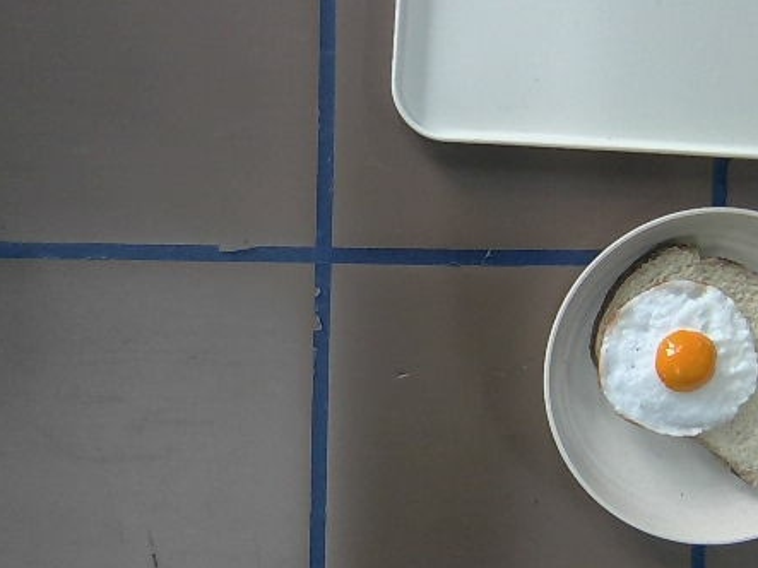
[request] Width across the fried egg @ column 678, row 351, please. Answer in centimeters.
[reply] 8.9 cm
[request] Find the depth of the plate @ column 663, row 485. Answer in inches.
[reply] 19.3 in
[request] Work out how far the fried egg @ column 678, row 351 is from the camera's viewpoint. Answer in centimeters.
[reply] 45.4 cm
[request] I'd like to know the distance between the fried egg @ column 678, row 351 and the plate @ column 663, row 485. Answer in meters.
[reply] 0.090 m
